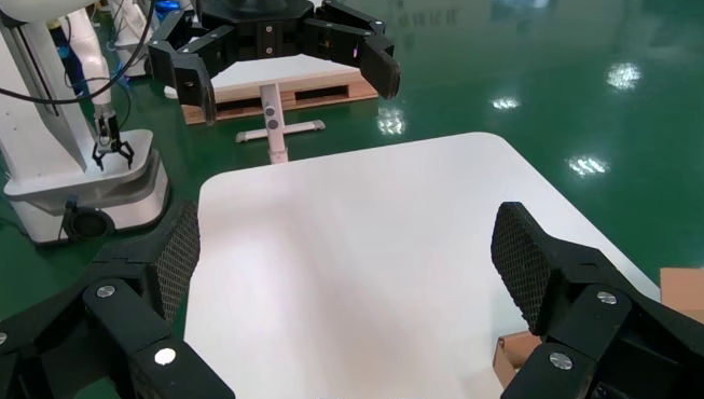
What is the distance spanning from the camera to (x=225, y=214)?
28.68 inches

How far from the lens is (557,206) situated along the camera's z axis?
0.75 meters

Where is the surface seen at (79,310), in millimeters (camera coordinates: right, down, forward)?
(-59, 24, 98)

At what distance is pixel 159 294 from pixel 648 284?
64.5cm

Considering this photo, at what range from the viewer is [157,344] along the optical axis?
0.269 ft

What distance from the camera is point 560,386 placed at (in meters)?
0.08

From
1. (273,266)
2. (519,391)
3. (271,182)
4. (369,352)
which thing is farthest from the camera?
(271,182)

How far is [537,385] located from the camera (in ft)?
0.26

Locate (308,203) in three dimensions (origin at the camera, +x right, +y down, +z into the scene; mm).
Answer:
(-70, 6, 751)

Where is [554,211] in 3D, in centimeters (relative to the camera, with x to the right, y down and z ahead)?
(30.7, 1.8, 73.6)

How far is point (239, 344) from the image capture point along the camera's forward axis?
532 mm

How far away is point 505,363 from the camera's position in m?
0.49

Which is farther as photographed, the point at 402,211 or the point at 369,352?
the point at 402,211

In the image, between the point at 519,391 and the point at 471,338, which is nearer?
the point at 519,391

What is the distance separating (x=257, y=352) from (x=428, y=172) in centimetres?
44.3

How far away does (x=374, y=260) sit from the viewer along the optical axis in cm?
64.7

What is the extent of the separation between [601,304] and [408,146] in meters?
0.81

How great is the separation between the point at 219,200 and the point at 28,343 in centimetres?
69.3

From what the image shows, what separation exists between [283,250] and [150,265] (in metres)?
0.56

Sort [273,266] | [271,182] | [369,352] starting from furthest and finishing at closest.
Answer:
[271,182], [273,266], [369,352]

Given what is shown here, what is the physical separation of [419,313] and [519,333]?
0.383 feet

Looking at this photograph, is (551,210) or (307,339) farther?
(551,210)

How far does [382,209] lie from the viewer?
737 millimetres
